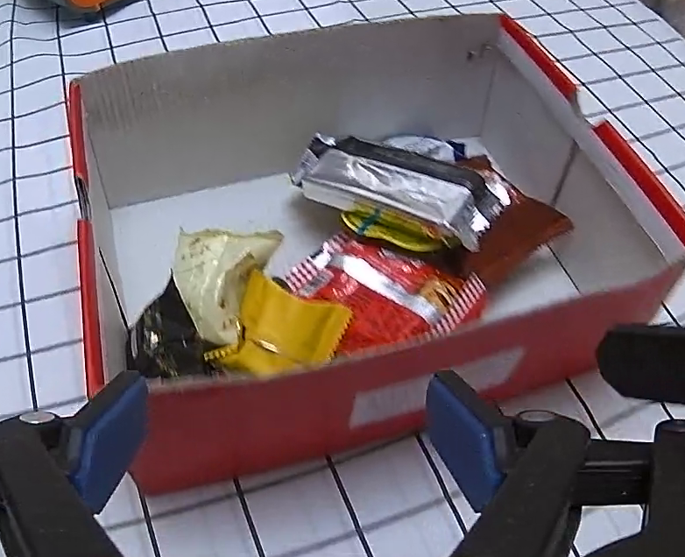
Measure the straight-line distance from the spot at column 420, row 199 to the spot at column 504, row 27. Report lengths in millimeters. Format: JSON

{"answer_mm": 147}

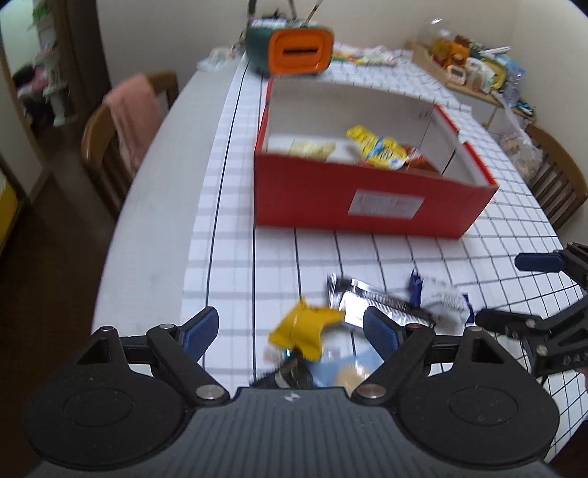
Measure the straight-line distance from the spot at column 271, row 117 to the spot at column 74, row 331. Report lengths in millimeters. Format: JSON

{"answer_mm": 1250}

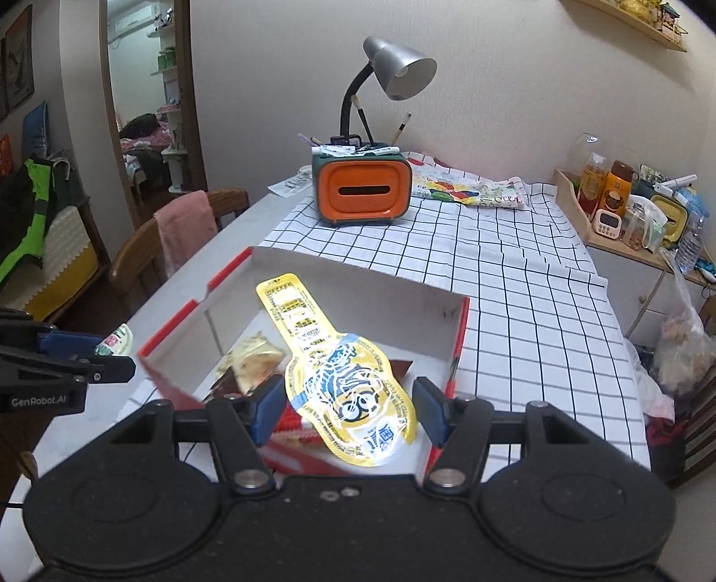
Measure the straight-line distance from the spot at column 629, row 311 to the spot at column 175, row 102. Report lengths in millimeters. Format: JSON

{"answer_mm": 3507}

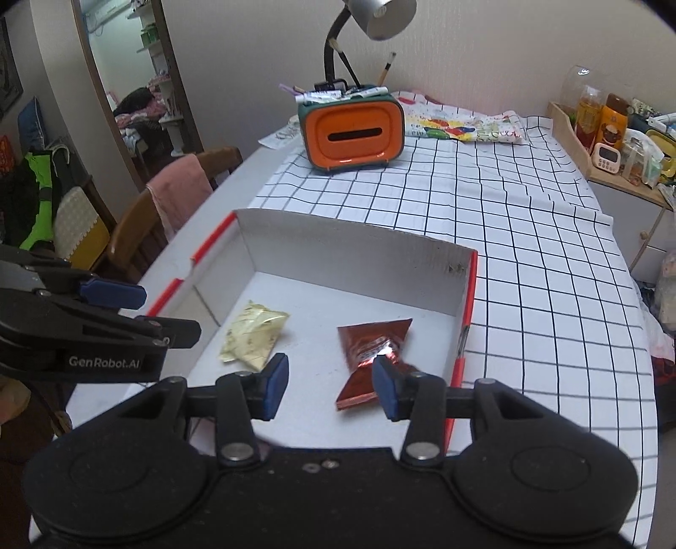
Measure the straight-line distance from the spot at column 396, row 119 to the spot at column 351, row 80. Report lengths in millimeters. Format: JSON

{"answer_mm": 456}

